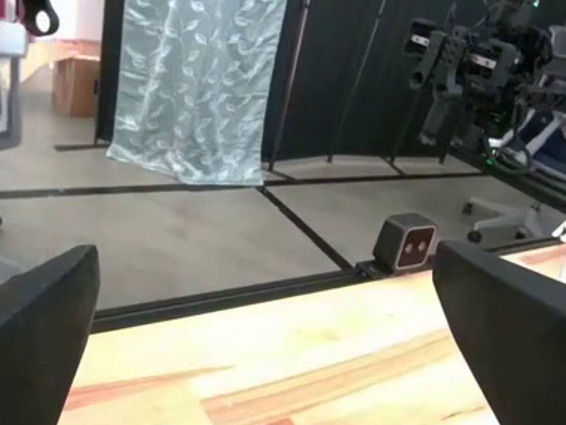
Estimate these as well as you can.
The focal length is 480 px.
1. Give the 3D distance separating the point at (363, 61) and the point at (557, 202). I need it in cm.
That's roughly 247.5 centimeters.
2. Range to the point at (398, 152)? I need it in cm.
Depth: 365.2 centimeters.
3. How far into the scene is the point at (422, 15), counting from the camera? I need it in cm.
318.0 centimeters from the camera.
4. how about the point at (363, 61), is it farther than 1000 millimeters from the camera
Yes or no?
Yes.
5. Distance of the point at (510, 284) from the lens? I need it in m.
It's about 0.088 meters away.
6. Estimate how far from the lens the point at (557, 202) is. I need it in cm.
About 79.9 centimeters.
